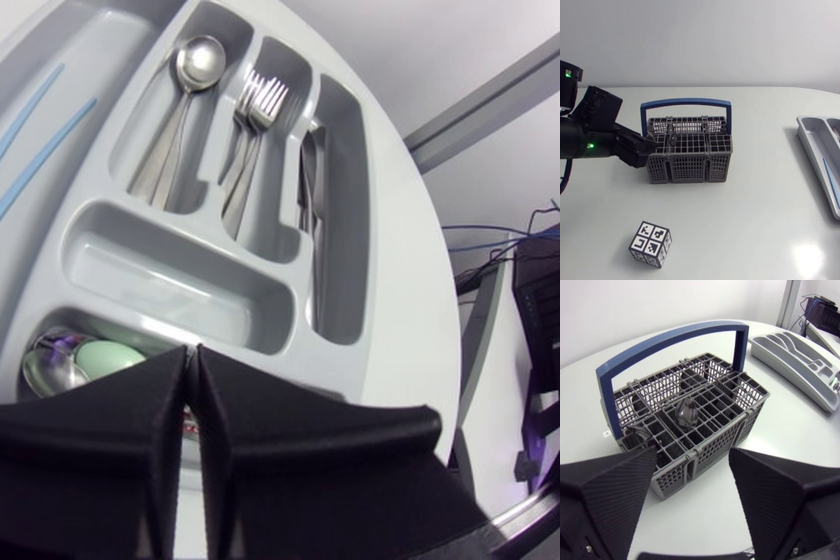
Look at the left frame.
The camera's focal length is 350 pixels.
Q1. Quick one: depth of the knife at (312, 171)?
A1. 31.4cm

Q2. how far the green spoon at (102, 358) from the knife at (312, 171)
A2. 24.2cm

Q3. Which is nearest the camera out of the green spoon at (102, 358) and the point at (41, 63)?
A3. The green spoon at (102, 358)

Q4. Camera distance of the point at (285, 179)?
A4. 26.1cm

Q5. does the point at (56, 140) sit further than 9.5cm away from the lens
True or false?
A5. True

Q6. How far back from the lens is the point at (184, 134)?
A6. 23.7cm

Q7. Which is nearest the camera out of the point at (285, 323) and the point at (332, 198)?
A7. The point at (285, 323)

